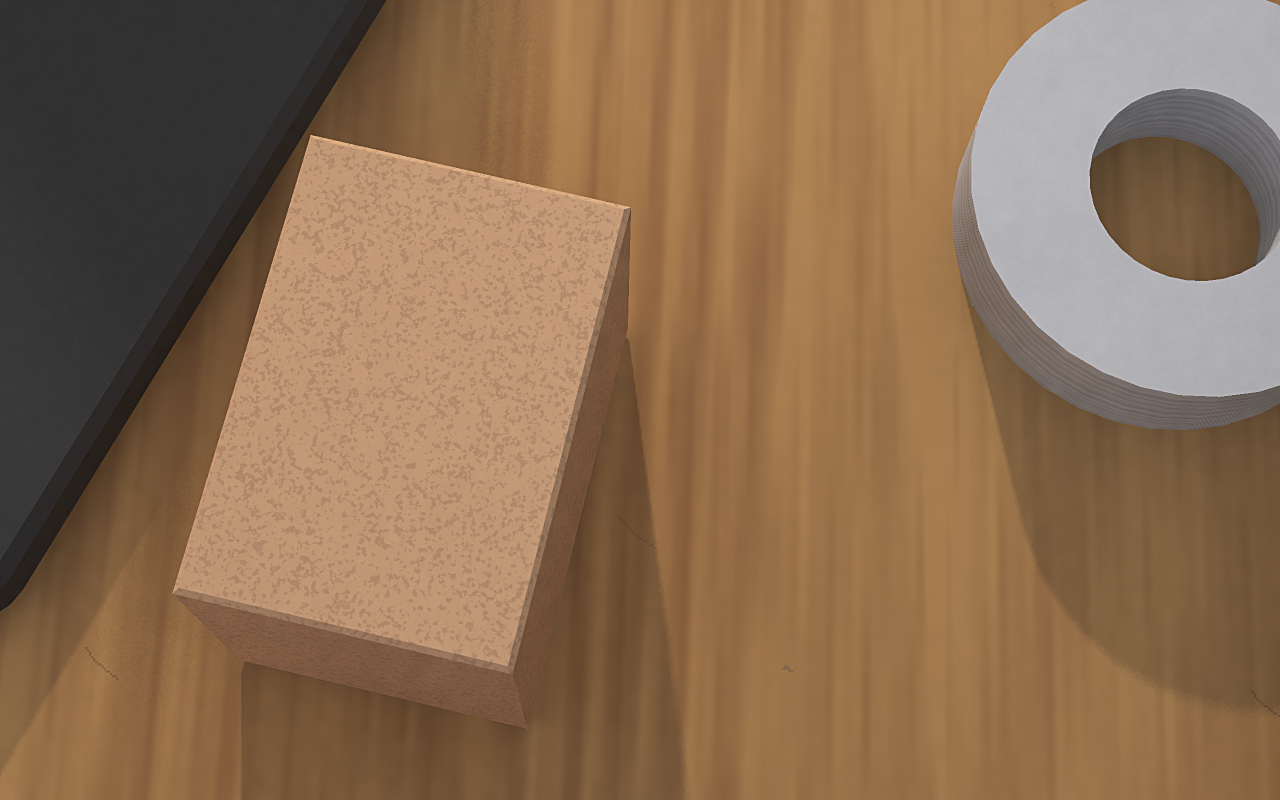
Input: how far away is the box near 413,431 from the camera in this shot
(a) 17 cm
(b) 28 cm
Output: (b)
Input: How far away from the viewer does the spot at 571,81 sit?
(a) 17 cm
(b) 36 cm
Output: (b)
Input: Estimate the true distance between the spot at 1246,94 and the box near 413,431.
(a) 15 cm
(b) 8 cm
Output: (a)
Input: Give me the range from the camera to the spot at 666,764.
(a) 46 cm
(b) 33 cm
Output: (b)
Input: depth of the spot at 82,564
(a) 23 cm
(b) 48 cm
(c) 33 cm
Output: (c)
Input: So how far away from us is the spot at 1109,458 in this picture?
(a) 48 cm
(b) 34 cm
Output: (b)
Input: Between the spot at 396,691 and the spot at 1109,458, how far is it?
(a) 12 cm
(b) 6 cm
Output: (a)
